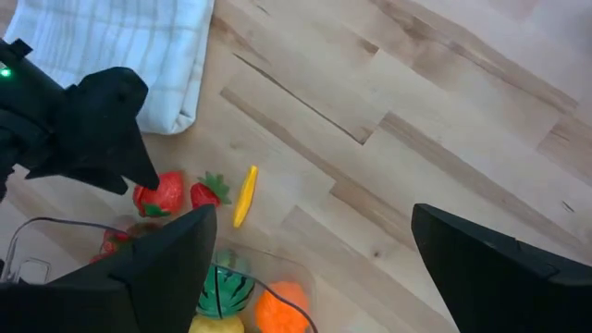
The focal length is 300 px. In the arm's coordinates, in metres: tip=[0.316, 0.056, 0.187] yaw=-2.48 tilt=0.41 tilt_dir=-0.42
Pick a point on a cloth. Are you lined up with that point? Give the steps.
Cloth: pixel (87, 36)
Where the gripper would land: (346, 184)
Offset right in the picture ≈ -0.276 m
Offset up in the picture ≈ 0.160 m
Picture right, in the arm's axes = (cos(yaw), sin(yaw)) = (cos(-2.48), sin(-2.48)) = (-0.789, -0.614)
Picture up, in the arm's axes = (-sin(yaw), cos(yaw)) = (0.614, -0.789)
Move = offset right × picture right + offset up × picture up = -0.276 × (-0.789, -0.614) + 0.160 × (0.614, -0.789) = (0.316, 0.043) m
New position = tip + move = (0.316, 0.056) + (0.316, 0.043) = (0.632, 0.099) m
Length of the move = √(0.316² + 0.043²) = 0.319 m
Lined up (within 0.02 m)? 0.319 ≥ 0.02, so no
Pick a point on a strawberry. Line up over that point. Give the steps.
Strawberry: pixel (208, 192)
Where the gripper would land: (346, 184)
Offset right in the picture ≈ -0.134 m
Offset up in the picture ≈ -0.008 m
Picture right, in the arm's axes = (cos(yaw), sin(yaw)) = (cos(-2.48), sin(-2.48)) = (-0.789, -0.614)
Picture up, in the arm's axes = (-sin(yaw), cos(yaw)) = (0.614, -0.789)
Move = offset right × picture right + offset up × picture up = -0.134 × (-0.789, -0.614) + (-0.008) × (0.614, -0.789) = (0.101, 0.089) m
New position = tip + move = (0.316, 0.056) + (0.101, 0.089) = (0.417, 0.145) m
Length of the move = √(0.101² + 0.089²) = 0.135 m
Lined up to begin with (within 0.02 m)? 0.135 ≥ 0.02, so no
